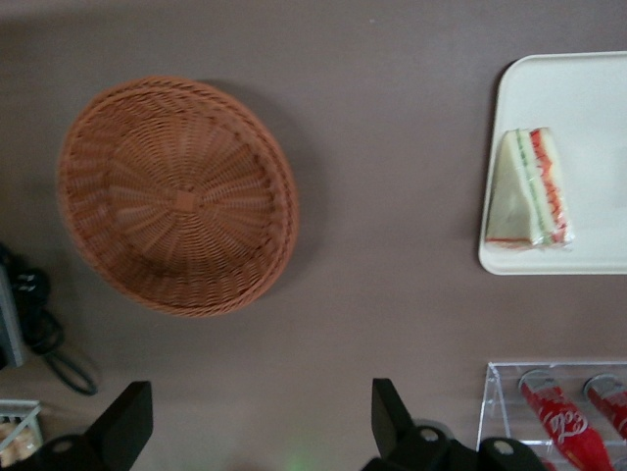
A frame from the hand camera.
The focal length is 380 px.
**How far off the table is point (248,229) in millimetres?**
16 millimeters.

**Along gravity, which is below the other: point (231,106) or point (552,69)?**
Point (552,69).

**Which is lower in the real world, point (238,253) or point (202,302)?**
Point (238,253).

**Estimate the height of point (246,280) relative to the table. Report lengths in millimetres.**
42 millimeters.

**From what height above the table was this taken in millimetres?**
481 millimeters.

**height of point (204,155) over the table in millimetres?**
16 millimeters.

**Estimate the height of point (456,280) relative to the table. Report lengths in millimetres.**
0 millimeters.

